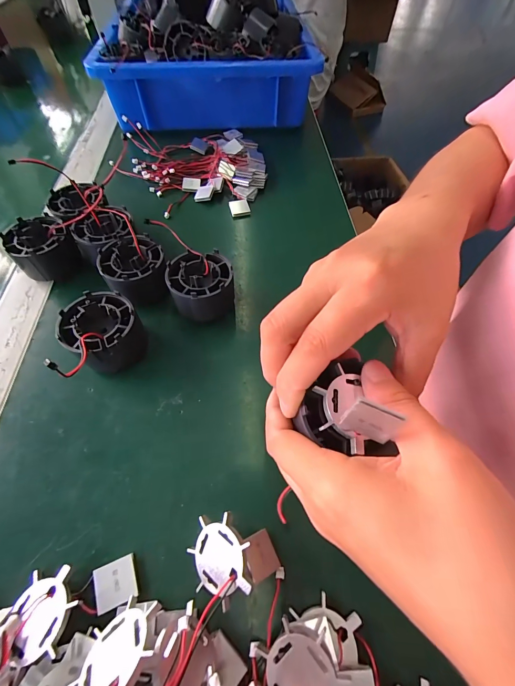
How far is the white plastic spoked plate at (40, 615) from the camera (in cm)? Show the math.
Edges: (65, 564), (21, 666)
Actual size ≈ 5.6 cm
Size in the image = √((65 - 21)² + (666 - 564)²) = 111 px
Focal length ≈ 300 px
Depth = focal length × actual size / size in the image = 300 × 5.6 / 111 = 15.1 cm
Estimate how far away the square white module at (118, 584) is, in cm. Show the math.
Edges: (131, 553), (97, 615)
Actual size ≈ 3.8 cm
Size in the image = √((131 - 97)² + (615 - 553)²) = 71 px
Depth = focal length × actual size / size in the image = 300 × 3.8 / 71 = 16.1 cm
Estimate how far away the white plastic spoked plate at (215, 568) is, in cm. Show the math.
Edges: (209, 521), (224, 612)
Actual size ≈ 4.9 cm
Size in the image = √((224 - 209)² + (612 - 521)²) = 92 px
Depth = focal length × actual size / size in the image = 300 × 4.9 / 92 = 16.0 cm
